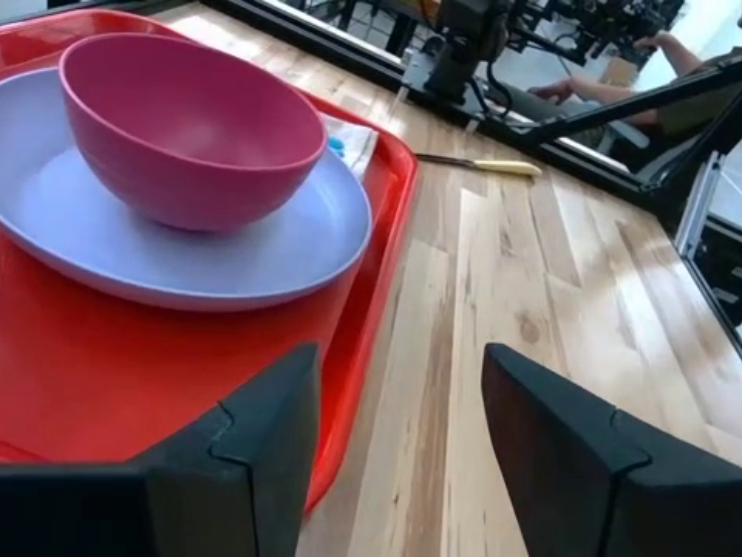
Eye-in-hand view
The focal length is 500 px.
fingertip-to-tray seen at (28,370) lateral offset = Left: 15.9 cm.
Own-frame vertical TCP shift toward the tray seen at (28,370) = Down.
the tray seen at (28,370) depth estimate = 22.1 cm.
